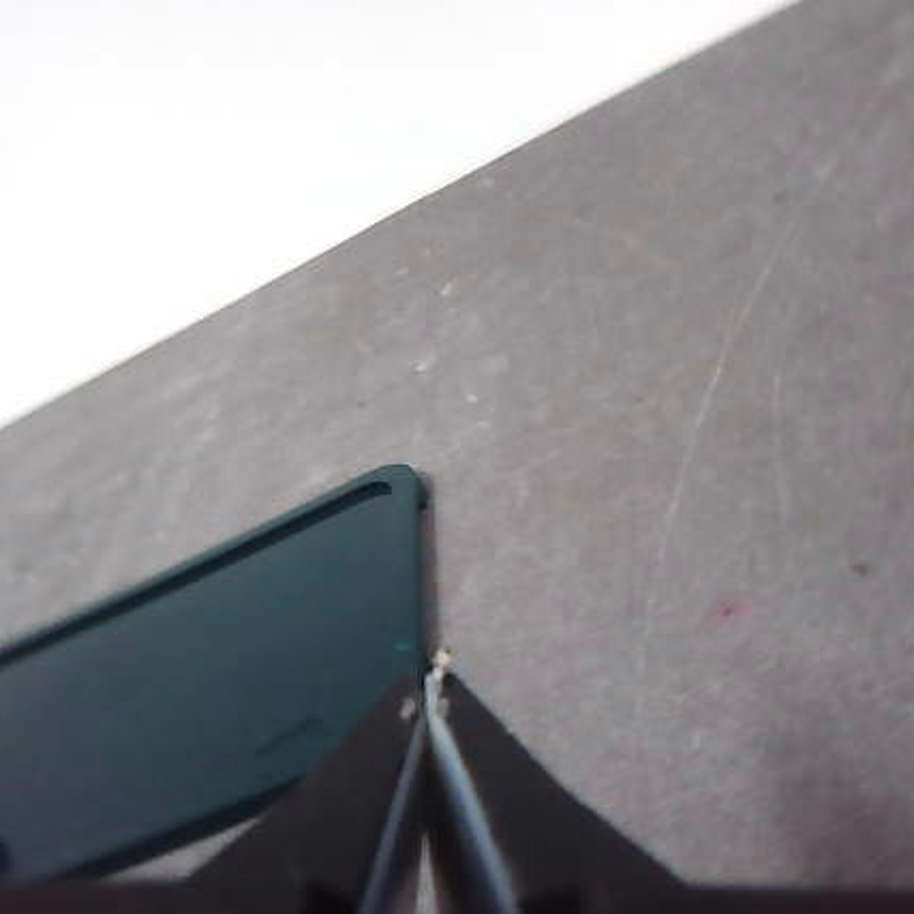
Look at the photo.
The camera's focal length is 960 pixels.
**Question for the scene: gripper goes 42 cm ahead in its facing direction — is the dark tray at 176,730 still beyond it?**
No

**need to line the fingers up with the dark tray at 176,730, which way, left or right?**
Left

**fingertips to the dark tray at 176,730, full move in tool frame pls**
Left: 9.3 cm; down: 13.3 cm; forward: 20.0 cm

